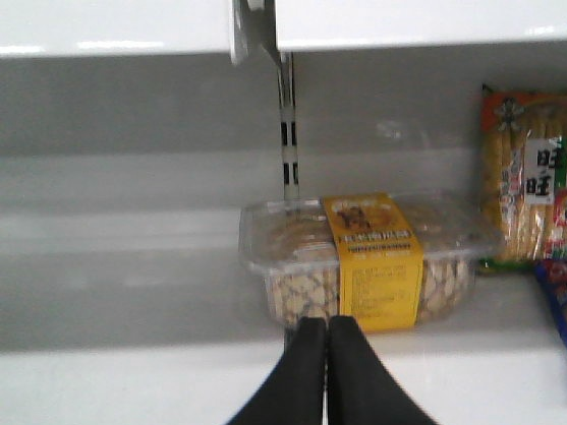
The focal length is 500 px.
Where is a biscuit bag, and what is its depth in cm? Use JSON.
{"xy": [534, 188], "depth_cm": 55.7}
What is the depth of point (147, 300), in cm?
54.8
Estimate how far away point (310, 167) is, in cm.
62.2
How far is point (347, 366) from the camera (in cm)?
9.2
